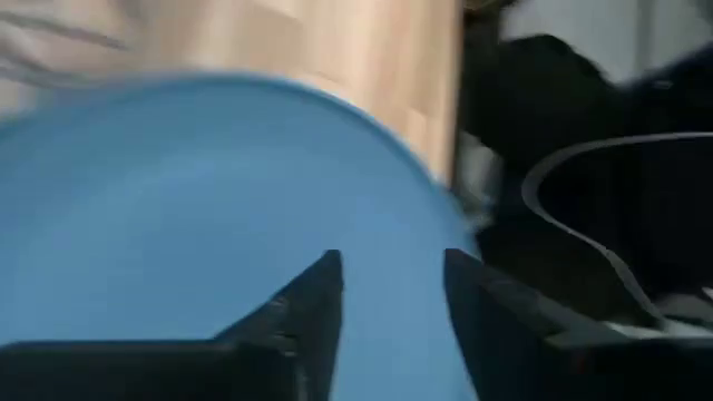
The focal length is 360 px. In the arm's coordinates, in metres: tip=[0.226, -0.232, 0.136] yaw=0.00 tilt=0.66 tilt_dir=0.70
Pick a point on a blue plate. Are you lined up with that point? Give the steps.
Blue plate: at (202, 201)
Going straight down, the gripper lands at: (278, 248)
Gap right in the image ≈ -0.040 m
Gap up in the image ≈ 0.026 m
Image right, in the arm's axes = (cos(yaw), sin(yaw)) = (cos(0.00), sin(0.00)) = (1.000, 0.000)
Image up, in the arm's axes = (-sin(yaw), cos(yaw)) = (0.000, 1.000)
Move = gap right × image right + gap up × image up = -0.040 × (1.000, 0.000) + 0.026 × (0.000, 1.000) = (-0.040, 0.026) m
Target = tip + move = (0.226, -0.232) + (-0.040, 0.026) = (0.186, -0.206) m
Length of the move = √((-0.040)² + 0.026²) = 0.048 m
Lined up (within 0.02 m)? 0.048 ≥ 0.02, so no
